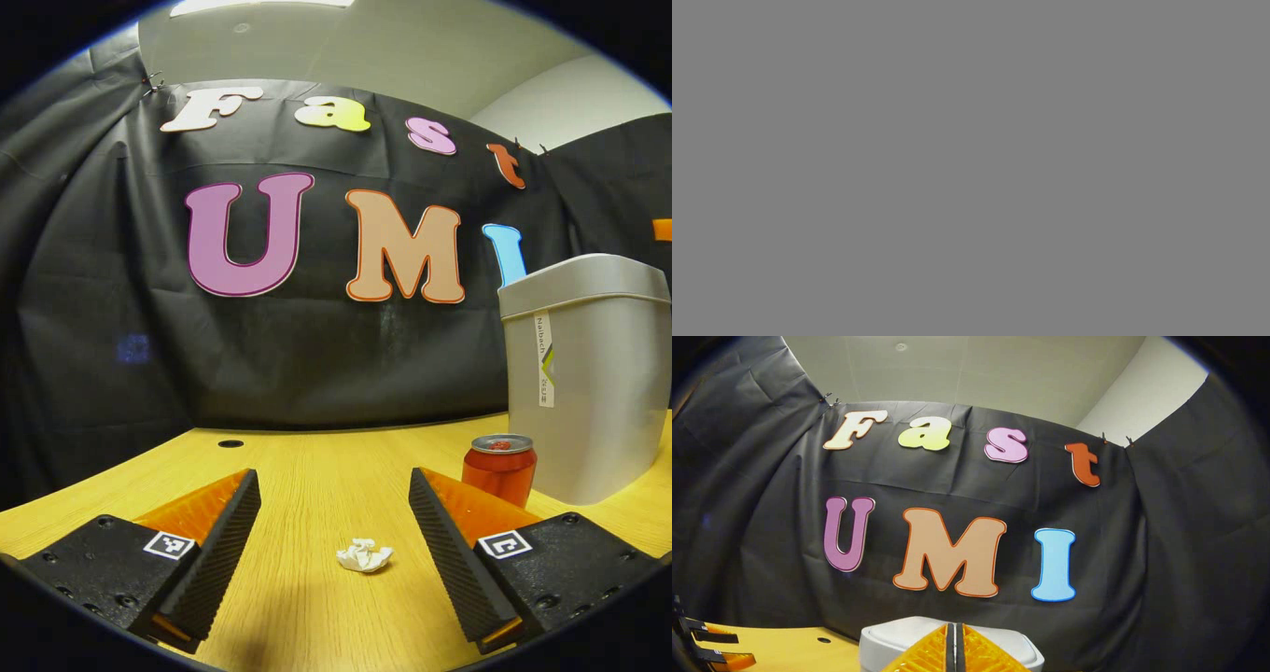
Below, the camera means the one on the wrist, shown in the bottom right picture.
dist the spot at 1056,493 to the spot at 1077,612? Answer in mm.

about 508 millimeters

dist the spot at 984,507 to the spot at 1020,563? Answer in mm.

about 246 millimeters

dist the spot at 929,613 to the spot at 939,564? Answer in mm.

about 197 millimeters

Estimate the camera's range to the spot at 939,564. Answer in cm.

about 64.1 centimeters

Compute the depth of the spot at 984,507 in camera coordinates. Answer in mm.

about 719 millimeters

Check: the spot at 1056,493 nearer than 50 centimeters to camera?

no

